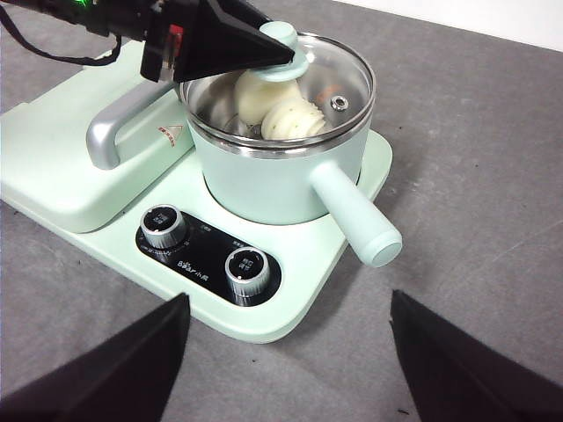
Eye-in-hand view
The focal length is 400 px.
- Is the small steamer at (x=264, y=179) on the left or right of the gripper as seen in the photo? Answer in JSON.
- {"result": "left"}
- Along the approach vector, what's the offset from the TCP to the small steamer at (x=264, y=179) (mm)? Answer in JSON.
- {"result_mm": 182}
